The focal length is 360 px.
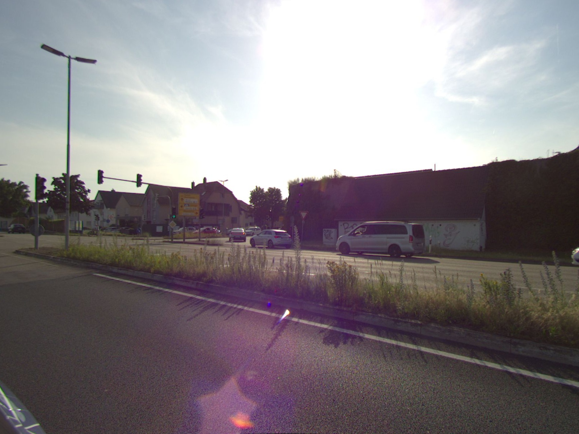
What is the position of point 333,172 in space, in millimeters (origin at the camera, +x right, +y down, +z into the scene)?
(4654, -4501, 37678)

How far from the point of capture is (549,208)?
81.7 feet

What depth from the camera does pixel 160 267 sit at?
30.7ft

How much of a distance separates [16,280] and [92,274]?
1768mm

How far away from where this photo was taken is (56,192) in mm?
72417

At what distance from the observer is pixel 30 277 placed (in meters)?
9.92

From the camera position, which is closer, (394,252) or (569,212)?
(394,252)

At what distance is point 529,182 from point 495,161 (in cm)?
281

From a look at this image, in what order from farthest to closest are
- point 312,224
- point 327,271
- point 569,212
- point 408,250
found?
1. point 312,224
2. point 569,212
3. point 408,250
4. point 327,271

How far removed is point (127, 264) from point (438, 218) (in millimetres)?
23246

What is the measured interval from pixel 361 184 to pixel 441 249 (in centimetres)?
1321

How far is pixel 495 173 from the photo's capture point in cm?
2729

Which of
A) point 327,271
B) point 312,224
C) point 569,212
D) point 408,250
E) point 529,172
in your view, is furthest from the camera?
point 312,224

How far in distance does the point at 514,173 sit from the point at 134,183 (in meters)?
31.3

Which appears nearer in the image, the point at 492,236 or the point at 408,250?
the point at 408,250

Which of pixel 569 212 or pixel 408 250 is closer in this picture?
pixel 408 250

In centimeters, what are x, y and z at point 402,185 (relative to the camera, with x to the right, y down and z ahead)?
(997, -273, 3187)

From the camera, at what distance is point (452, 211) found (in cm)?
2714

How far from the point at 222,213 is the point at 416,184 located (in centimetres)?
4624

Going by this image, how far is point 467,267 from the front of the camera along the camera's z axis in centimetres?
1419

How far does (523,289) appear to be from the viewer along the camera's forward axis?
8.07 m

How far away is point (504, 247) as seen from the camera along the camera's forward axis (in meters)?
26.2

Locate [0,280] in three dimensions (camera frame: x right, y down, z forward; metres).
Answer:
(-7.64, 1.64, 9.54)
